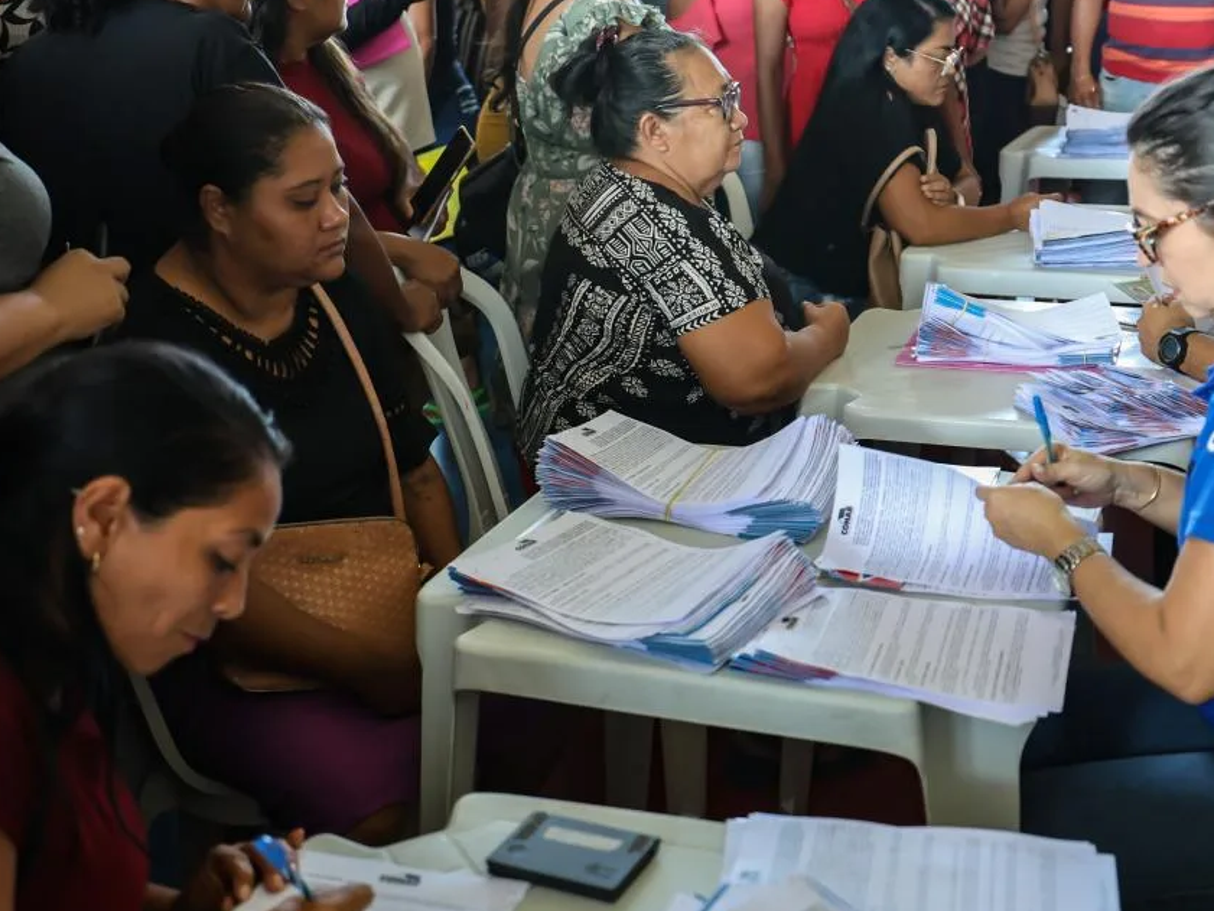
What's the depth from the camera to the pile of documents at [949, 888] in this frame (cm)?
Looks like 230 cm.
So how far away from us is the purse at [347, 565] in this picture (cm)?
Somewhere near 307 cm.
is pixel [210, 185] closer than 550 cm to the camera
Yes
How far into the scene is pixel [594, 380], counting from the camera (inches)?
Approximately 141 in.
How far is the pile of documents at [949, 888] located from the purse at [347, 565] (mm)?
About 1044 mm apart.
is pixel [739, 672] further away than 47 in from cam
Yes
